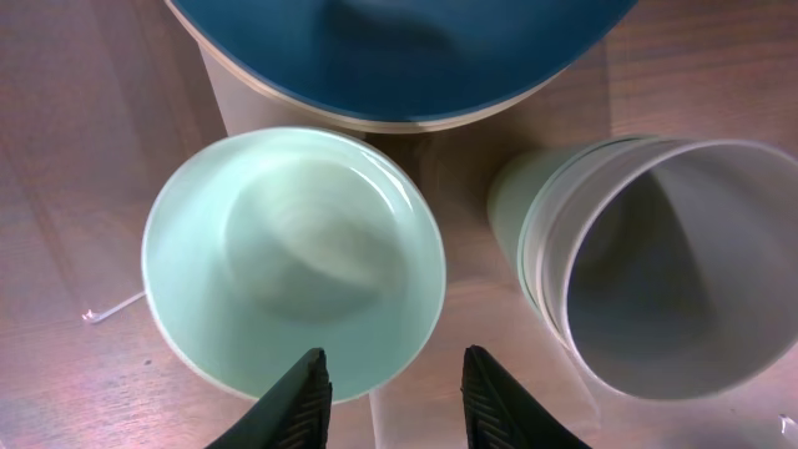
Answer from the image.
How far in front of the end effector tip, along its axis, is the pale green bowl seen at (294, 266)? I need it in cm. The gripper's remaining advance to be level with the pale green bowl seen at (294, 266) is 13.1 centimeters.
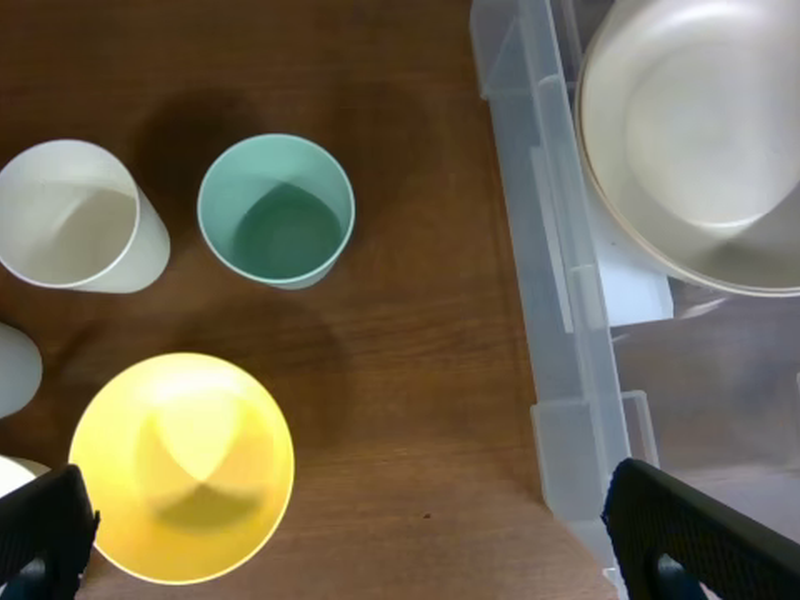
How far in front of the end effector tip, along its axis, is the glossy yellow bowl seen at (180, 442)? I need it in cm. The gripper's remaining advance to be level with the glossy yellow bowl seen at (180, 442) is 18.8 centimeters.
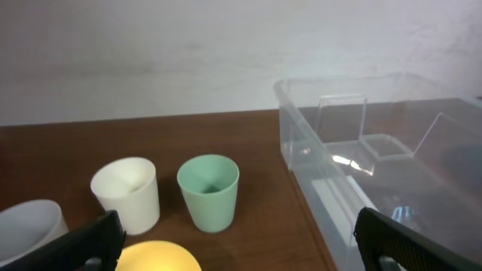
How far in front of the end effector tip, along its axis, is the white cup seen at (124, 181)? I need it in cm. The gripper's remaining advance to be level with the white cup seen at (124, 181) is 21.3 centimeters.
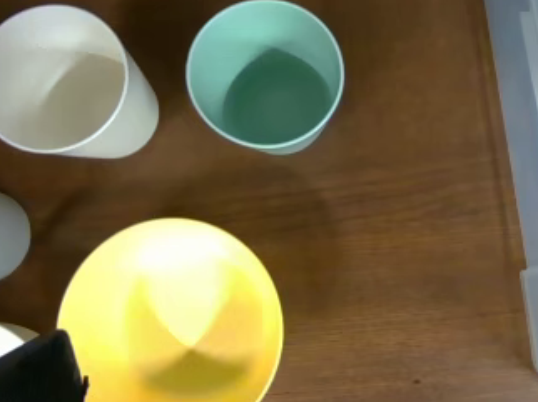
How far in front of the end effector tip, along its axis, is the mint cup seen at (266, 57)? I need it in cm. The gripper's remaining advance to be level with the mint cup seen at (266, 57) is 26.1 centimeters.
